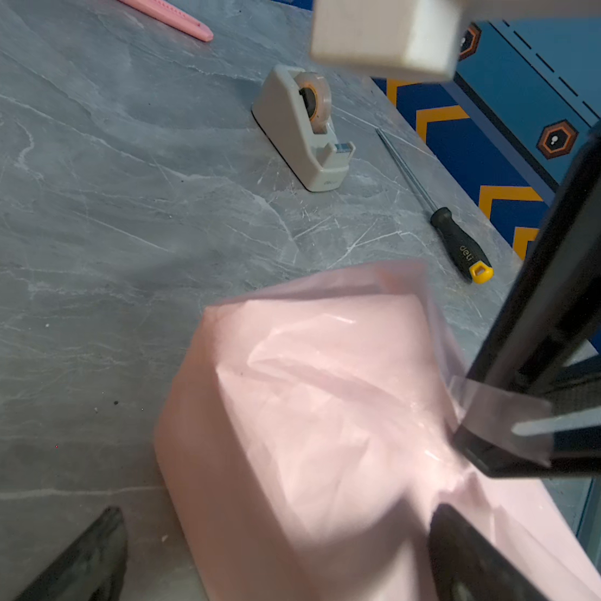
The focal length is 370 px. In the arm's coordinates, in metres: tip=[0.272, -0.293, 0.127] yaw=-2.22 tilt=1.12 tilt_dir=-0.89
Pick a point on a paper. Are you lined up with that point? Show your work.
Paper: at (307, 421)
Spot straight below the gripper: (277, 530)
Offset right in the image ≈ 0.001 m
Offset up in the image ≈ 0.022 m
Image right, in the arm's axes = (cos(yaw), sin(yaw)) = (cos(-2.22), sin(-2.22)) = (-0.605, -0.797)
Image up, in the arm's axes = (-sin(yaw), cos(yaw)) = (0.797, -0.605)
Move = offset right × image right + offset up × image up = 0.001 × (-0.605, -0.797) + 0.022 × (0.797, -0.605) = (0.017, -0.014) m
Target = tip + move = (0.272, -0.293) + (0.017, -0.014) = (0.289, -0.307) m
Distance to move = √(0.017² + (-0.014)²) = 0.022 m
Lined up (within 0.02 m)? 0.022 ≥ 0.02, so no
